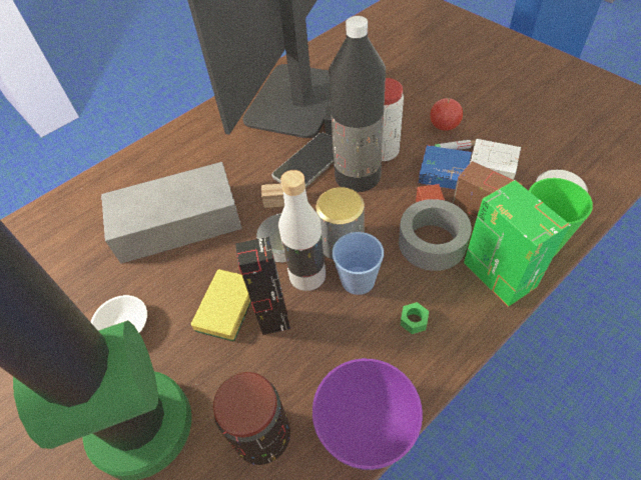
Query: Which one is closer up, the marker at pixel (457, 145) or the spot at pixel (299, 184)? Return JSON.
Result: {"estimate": "spot at pixel (299, 184)"}
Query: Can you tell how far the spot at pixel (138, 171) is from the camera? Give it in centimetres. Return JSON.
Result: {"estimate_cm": 100.8}
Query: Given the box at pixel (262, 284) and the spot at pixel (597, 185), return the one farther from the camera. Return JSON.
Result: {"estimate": "spot at pixel (597, 185)"}
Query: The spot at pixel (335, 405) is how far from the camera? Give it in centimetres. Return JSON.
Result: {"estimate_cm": 69.2}
